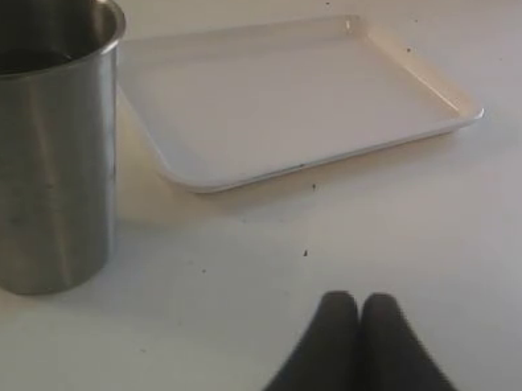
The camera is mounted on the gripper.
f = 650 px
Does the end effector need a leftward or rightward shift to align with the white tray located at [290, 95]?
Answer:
left
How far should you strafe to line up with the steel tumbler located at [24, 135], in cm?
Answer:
12.1 cm to the left
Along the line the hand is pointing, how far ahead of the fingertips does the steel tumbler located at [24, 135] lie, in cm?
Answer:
around 13.3 cm
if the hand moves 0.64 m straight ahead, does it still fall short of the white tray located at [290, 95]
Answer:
no
